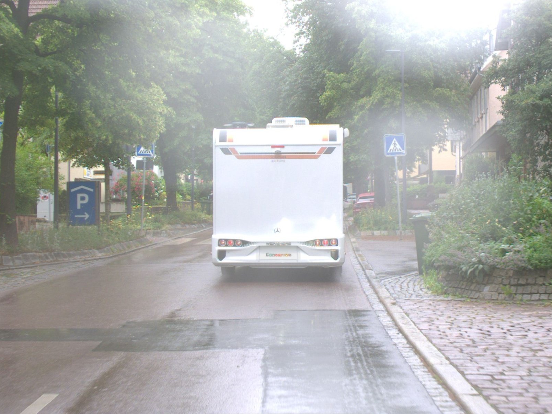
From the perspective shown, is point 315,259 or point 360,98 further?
point 360,98

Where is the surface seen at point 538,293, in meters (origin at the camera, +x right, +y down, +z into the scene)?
(3.34, 1.09, 15.00)

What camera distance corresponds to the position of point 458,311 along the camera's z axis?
47.7 feet

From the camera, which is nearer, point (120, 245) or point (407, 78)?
point (120, 245)

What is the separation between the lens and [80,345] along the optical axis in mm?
11875

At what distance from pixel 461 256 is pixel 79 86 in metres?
15.7

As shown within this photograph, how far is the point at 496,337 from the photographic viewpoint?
40.2 feet

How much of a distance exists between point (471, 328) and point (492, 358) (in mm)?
2358

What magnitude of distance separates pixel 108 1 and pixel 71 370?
1762 centimetres

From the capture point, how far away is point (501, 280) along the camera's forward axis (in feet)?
51.4

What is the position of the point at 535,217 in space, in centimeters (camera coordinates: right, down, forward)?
(370, 15, 1686)

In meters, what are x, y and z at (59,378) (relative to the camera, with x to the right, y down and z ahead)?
(-1.81, 1.42, 9.88)

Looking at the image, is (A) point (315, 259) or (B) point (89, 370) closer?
(B) point (89, 370)

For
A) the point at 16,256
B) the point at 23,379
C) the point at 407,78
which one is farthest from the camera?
the point at 407,78

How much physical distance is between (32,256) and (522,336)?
15.3m

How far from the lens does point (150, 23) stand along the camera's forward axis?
26283 mm

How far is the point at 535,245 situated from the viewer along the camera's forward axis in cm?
1600

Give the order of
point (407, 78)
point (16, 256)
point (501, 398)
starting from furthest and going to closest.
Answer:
point (407, 78), point (16, 256), point (501, 398)

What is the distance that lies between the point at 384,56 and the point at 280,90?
5.31 meters

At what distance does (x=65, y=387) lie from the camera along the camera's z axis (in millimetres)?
9434

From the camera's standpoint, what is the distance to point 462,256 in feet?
53.7

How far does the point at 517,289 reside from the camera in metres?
15.1

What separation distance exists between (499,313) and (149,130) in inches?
857
